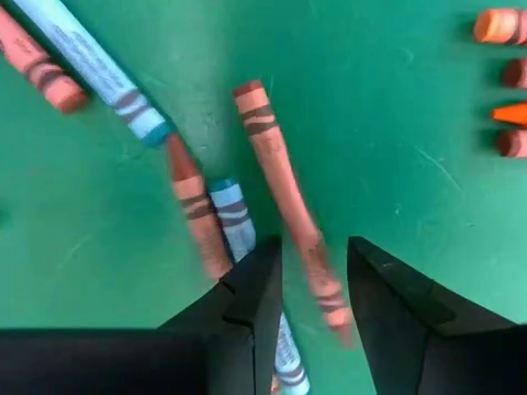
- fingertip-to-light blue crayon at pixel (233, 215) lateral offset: Left: 2.6 cm
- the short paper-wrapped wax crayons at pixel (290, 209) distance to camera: 10.7 cm
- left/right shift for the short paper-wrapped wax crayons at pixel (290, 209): Left: 1.0 cm
